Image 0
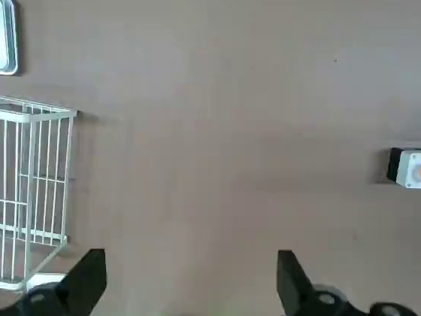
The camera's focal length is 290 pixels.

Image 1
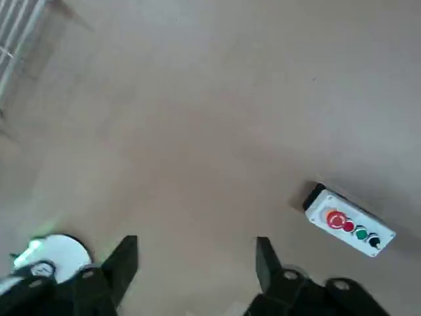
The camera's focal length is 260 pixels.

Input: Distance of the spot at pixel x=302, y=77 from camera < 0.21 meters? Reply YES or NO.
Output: NO
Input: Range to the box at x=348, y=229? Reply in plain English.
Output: The box at x=348, y=229 is at a depth of 0.517 meters.
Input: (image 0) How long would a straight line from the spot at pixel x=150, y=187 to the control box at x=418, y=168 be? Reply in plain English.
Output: Measured in 3D, the distance from the spot at pixel x=150, y=187 to the control box at x=418, y=168 is 0.546 meters.
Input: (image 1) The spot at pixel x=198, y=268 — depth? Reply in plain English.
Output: The range from the camera to the spot at pixel x=198, y=268 is 0.668 meters.
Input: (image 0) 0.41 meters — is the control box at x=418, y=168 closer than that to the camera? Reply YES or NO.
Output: NO
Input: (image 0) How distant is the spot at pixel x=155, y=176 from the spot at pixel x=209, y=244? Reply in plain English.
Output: Measured in 3D, the distance from the spot at pixel x=209, y=244 to the spot at pixel x=155, y=176 is 0.201 meters.
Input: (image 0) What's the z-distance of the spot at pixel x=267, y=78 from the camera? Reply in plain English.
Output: The distance from the camera to the spot at pixel x=267, y=78 comes out to 0.600 meters.
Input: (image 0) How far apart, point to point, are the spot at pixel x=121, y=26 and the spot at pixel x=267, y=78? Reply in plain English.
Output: Taking depth into account, the spot at pixel x=121, y=26 and the spot at pixel x=267, y=78 are 0.312 meters apart.
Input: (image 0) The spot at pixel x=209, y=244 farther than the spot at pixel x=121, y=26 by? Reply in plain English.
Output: Compared with the spot at pixel x=121, y=26, the spot at pixel x=209, y=244 is farther from the lens by 0.094 meters.
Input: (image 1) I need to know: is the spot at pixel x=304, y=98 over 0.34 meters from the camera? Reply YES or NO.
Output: YES
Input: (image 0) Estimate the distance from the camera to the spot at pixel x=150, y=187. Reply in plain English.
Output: The spot at pixel x=150, y=187 has a depth from the camera of 0.650 meters.
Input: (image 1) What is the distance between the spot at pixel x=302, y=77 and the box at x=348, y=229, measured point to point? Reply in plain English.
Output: The Euclidean distance from the spot at pixel x=302, y=77 to the box at x=348, y=229 measures 0.324 meters.
